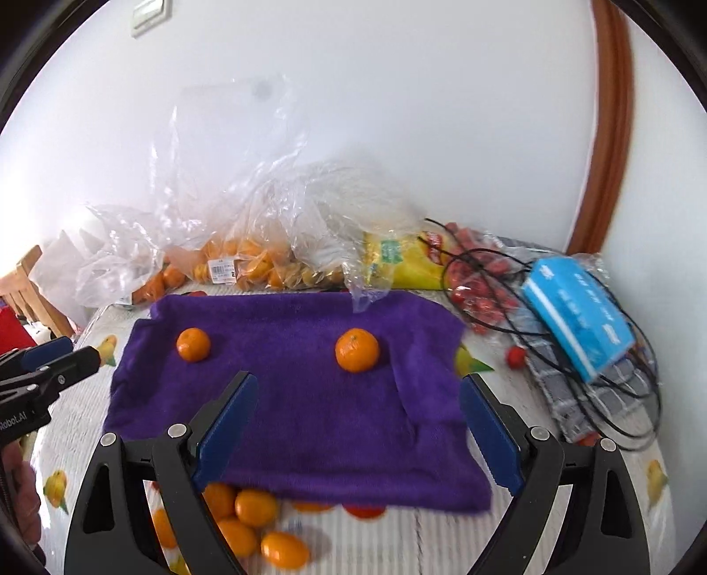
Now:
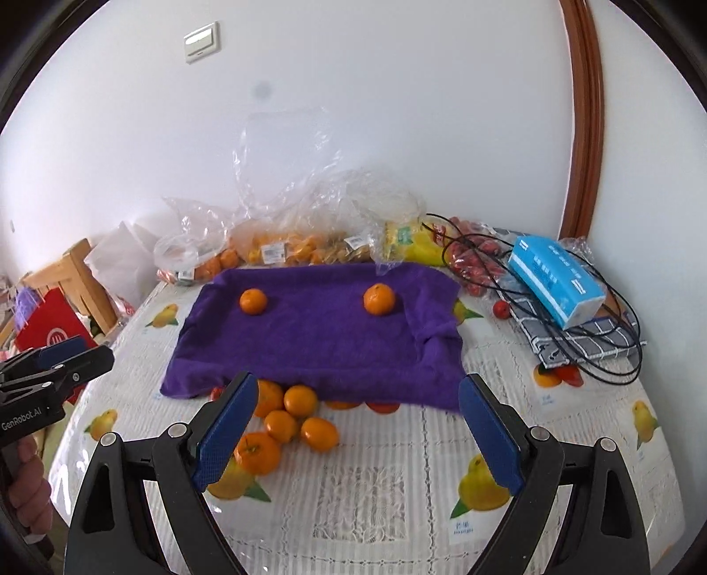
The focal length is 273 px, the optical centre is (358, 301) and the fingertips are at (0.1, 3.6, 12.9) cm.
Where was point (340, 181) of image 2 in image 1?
[306, 178]
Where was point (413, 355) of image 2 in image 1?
[404, 436]
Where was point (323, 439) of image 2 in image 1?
[289, 558]
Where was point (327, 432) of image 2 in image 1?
[292, 549]
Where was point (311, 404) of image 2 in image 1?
[269, 514]
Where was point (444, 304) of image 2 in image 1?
[444, 359]
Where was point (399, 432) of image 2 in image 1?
[386, 544]
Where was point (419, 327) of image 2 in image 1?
[415, 399]
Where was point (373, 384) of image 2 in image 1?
[351, 489]
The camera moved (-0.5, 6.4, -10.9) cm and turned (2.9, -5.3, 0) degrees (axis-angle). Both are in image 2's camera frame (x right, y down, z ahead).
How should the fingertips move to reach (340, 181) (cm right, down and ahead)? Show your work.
Match in image 1: (306, 178)
Lens distortion: too large to triangulate
Depth: about 28.3 cm
Right of the camera: about -1.9 cm
Down from the camera: about -13.3 cm
Offset = (right, down, depth) - fingertips = (-1.9, -13.3, 28.3) - (0.1, 3.6, 12.9) = (-2.0, -16.9, 15.4) cm
Between the fingers? no
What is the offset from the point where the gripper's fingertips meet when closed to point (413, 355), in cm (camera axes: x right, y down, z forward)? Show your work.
Match in image 1: (404, 436)
Lens distortion: too large to triangulate
Depth: about 31.1 cm
Right of the camera: about 6.5 cm
Down from the camera: about 6.3 cm
Offset = (right, down, depth) - fingertips = (6.5, 6.3, 31.1) - (0.1, 3.6, 12.9) = (6.4, 2.7, 18.2) cm
Between the fingers? no
